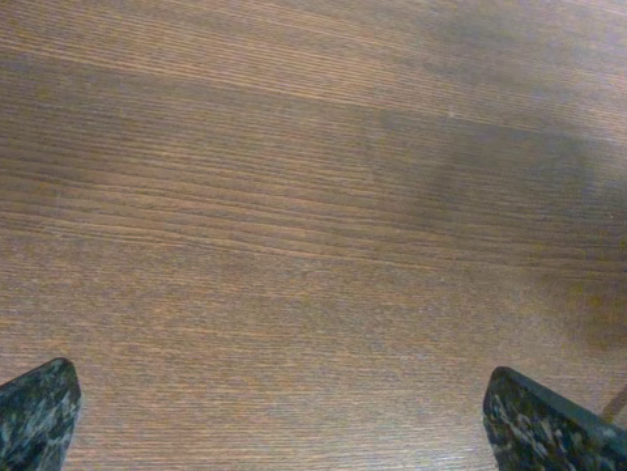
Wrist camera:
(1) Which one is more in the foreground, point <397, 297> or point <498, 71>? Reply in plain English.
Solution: Point <397, 297>, by the look of it.
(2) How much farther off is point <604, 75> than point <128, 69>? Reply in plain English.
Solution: About 9.2cm further away.
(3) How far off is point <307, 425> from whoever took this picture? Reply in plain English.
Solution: Depth: 22.5cm.
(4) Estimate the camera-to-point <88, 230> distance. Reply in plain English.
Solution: The camera is 22.3cm from point <88, 230>.
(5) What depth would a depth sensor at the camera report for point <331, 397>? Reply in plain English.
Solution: Its depth is about 23.2cm.
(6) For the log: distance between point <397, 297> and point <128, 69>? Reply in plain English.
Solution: Somewhere around 21.3cm.
